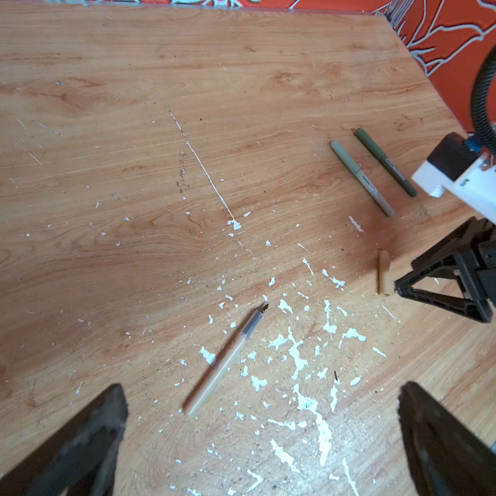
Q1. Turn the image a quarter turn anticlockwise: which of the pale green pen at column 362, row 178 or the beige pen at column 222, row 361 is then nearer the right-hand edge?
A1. the beige pen

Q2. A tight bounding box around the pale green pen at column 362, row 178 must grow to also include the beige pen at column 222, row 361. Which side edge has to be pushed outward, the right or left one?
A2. left

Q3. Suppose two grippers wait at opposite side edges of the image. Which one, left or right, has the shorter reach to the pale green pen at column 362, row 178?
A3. right

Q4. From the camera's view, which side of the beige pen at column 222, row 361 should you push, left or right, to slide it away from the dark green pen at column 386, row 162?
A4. right

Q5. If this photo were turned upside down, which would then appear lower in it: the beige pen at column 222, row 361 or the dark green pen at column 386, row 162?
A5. the dark green pen

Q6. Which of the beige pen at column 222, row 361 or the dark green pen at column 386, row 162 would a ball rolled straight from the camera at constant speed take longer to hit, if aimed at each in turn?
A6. the dark green pen

